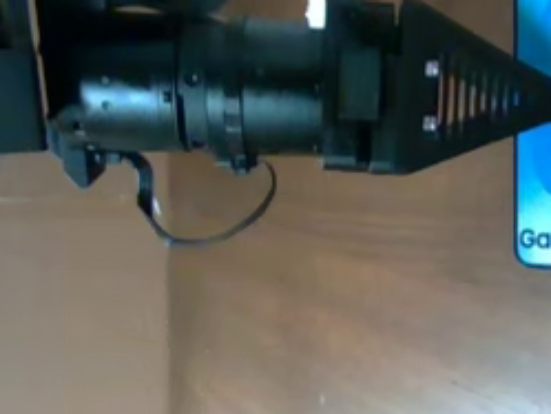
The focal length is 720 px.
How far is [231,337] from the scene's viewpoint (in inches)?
30.63

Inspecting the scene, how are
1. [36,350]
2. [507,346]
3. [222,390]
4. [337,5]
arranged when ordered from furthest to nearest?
[36,350] > [222,390] > [507,346] > [337,5]

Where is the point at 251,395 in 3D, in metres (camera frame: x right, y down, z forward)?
(-0.023, 0.189, 0.729)

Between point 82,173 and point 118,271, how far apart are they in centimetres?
69.4

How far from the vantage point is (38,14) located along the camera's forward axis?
0.962ft

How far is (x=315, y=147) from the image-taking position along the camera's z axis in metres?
0.30

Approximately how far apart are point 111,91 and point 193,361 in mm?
661

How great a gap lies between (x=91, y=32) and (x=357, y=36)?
0.10m

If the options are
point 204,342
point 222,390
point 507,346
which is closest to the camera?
point 507,346

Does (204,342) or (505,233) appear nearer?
(505,233)

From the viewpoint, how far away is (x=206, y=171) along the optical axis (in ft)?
2.79

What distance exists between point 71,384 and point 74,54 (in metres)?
0.77

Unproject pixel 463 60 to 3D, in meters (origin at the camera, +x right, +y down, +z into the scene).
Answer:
(0.075, -0.059, 0.284)

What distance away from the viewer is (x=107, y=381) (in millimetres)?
999

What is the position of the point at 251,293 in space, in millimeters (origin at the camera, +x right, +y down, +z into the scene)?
(-22, 86, 726)

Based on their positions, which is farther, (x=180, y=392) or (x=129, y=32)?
(x=180, y=392)

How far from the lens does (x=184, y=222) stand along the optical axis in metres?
0.94

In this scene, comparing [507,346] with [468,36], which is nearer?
[468,36]

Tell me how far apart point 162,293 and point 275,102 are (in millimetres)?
766

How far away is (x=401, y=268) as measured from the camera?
1.518 feet

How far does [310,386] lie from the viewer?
0.59m

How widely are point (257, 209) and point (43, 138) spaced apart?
1.302 feet

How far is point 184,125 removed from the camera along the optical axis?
299 millimetres
